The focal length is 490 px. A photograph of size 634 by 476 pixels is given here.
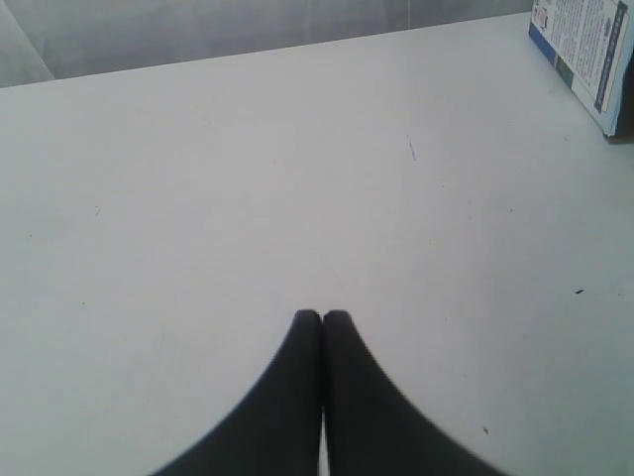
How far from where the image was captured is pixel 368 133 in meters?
0.529

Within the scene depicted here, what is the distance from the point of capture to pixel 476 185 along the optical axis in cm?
45.2

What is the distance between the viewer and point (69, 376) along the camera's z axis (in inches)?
14.69

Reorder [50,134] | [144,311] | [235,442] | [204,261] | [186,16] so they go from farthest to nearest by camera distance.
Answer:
[186,16]
[50,134]
[204,261]
[144,311]
[235,442]

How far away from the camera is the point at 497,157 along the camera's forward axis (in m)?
0.475

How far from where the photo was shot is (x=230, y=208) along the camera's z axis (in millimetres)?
478

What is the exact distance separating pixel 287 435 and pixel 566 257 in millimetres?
374

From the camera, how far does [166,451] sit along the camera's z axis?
324 millimetres

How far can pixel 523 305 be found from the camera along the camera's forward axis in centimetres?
36.0

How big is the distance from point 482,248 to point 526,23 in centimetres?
39.1

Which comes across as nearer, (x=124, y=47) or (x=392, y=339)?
(x=392, y=339)

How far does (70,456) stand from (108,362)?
6.8 cm

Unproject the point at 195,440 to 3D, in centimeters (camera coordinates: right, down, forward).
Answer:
(-7.9, 14.9, 32.6)

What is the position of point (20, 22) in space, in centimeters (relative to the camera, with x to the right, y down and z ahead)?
(-42.5, -27.9, 70.8)

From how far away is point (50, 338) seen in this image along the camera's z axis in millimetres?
400

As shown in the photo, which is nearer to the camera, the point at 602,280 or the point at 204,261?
the point at 602,280

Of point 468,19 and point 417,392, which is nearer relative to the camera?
point 417,392

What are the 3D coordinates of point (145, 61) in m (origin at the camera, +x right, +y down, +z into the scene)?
(-0.264, -0.239, 0.762)

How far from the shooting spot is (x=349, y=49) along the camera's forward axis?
0.662 meters

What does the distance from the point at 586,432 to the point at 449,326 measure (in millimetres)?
102

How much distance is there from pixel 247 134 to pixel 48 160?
23.9 cm

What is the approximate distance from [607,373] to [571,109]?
293 millimetres

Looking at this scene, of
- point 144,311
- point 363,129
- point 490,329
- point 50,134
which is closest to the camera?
point 490,329
